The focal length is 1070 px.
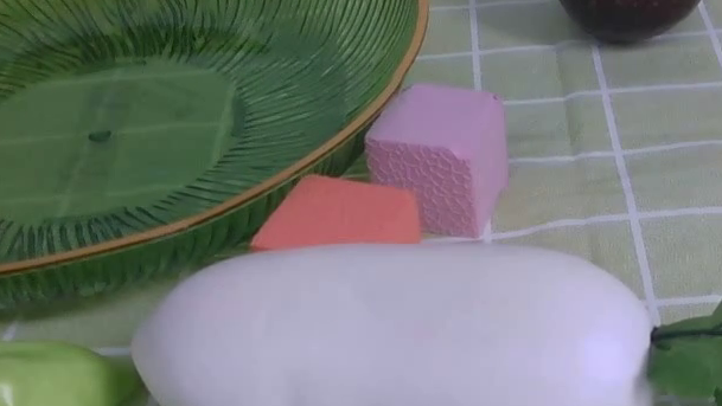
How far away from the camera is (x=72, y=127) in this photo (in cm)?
42.9

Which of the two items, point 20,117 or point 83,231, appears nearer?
point 83,231

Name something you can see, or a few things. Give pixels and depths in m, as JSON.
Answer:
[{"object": "radish", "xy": [396, 361], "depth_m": 0.244}]

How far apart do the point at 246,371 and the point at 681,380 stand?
100 mm

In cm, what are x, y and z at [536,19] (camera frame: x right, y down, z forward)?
(7.2, -7.6, 44.7)

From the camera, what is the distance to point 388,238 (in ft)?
0.983

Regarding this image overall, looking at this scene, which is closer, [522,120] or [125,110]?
[522,120]

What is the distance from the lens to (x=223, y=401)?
256mm

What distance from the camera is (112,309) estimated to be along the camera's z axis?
1.120ft

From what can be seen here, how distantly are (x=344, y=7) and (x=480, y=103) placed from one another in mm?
104

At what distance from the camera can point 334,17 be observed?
43.5 cm

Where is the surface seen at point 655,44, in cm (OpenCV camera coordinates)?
(11.5, -6.3, 41.9)

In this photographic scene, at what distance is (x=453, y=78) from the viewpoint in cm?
42.1

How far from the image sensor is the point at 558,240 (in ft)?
1.103

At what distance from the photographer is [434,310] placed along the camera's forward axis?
24.7 cm

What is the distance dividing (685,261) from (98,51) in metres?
0.266

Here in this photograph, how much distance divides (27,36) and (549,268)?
0.298 m
